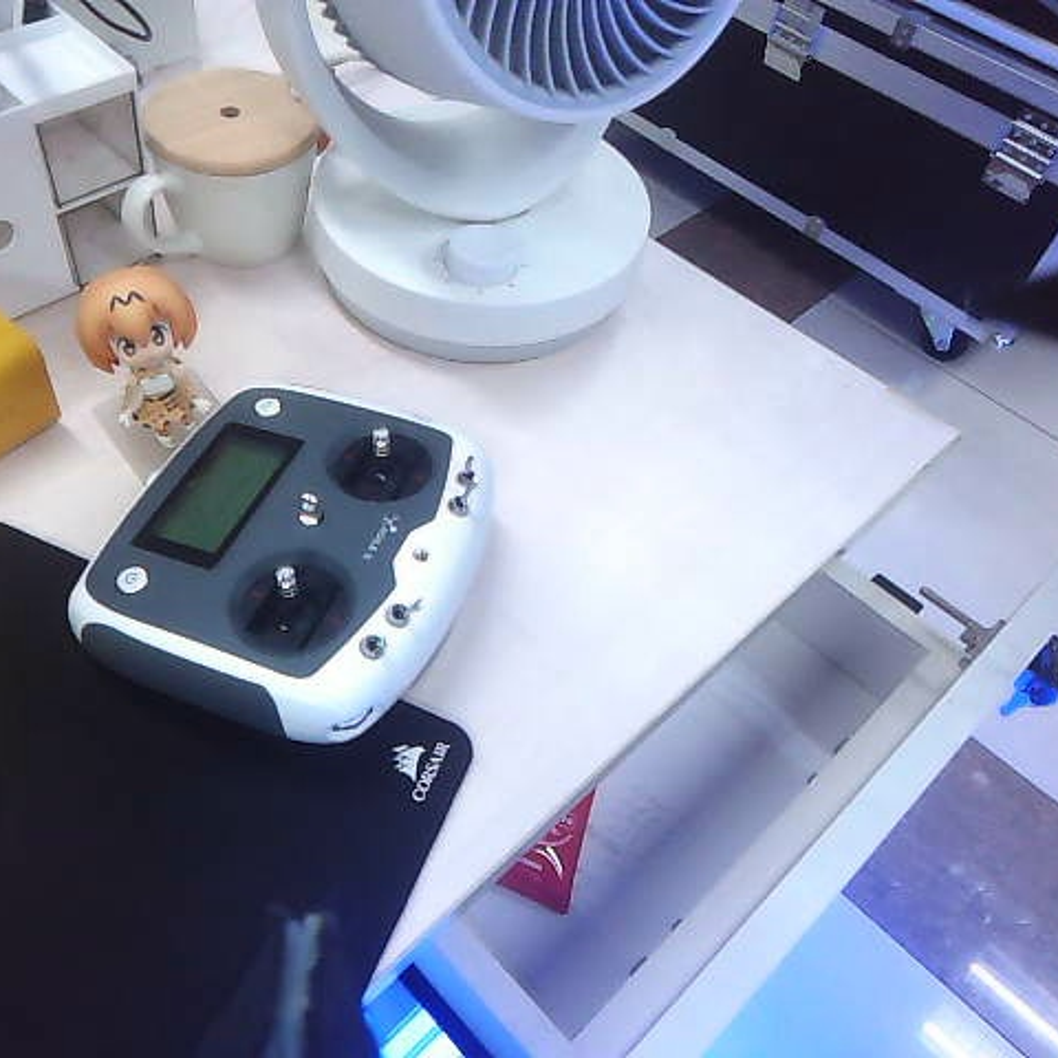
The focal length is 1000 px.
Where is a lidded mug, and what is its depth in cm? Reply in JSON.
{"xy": [228, 164], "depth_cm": 56.7}
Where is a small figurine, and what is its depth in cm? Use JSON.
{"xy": [146, 340], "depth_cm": 47.8}
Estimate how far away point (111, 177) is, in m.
0.58
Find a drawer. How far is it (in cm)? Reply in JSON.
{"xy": [774, 761], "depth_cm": 62.3}
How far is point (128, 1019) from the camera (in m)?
0.37
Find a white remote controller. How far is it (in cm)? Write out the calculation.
Position in the image: (281, 554)
Edges: (141, 494), (454, 618)
Span in the image = sqrt((454 - 141)^2 + (618 - 494)^2) = 337 px
True span: about 15.7 cm
Depth = focal length * true span / span in the image = 1000 * 15.7 / 337 = 46.6 cm
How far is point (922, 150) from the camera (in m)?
1.58
